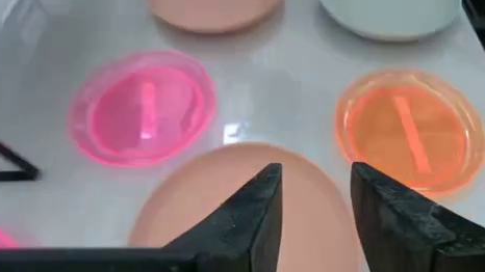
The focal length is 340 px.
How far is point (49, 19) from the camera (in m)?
0.46
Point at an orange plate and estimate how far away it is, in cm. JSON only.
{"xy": [408, 123], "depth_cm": 36.9}
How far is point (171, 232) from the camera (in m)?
0.30
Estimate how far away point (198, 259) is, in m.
0.04
